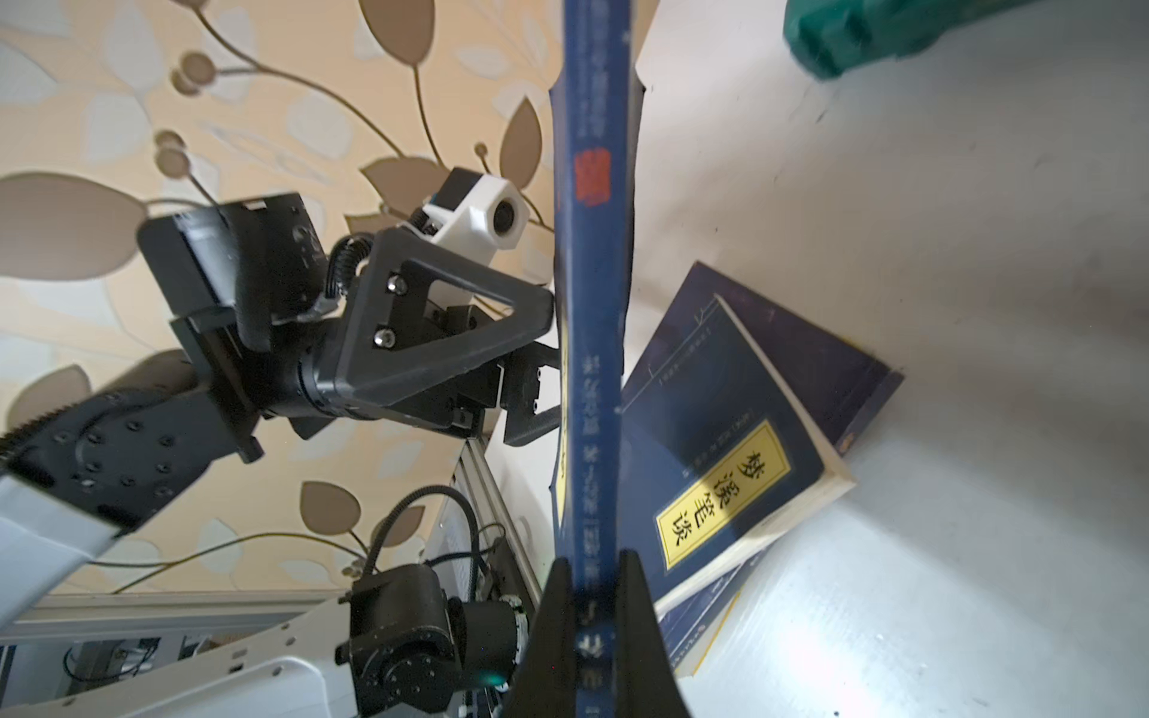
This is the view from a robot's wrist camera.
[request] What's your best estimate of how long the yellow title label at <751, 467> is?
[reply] 85 mm.
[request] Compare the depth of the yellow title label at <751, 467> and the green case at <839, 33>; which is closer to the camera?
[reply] The yellow title label.
